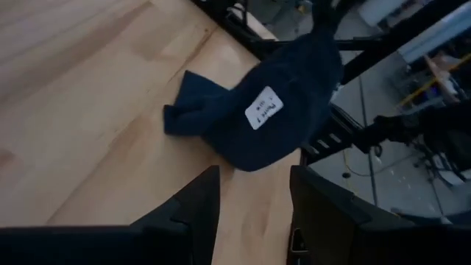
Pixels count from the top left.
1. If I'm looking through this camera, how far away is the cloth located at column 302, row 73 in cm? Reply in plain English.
It's about 27.9 cm away.
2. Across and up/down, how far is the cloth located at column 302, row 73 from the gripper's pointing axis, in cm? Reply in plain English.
Move 6.5 cm right and 2.8 cm up.
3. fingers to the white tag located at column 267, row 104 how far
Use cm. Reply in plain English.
The gap is 20.8 cm.
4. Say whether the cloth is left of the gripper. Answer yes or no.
no
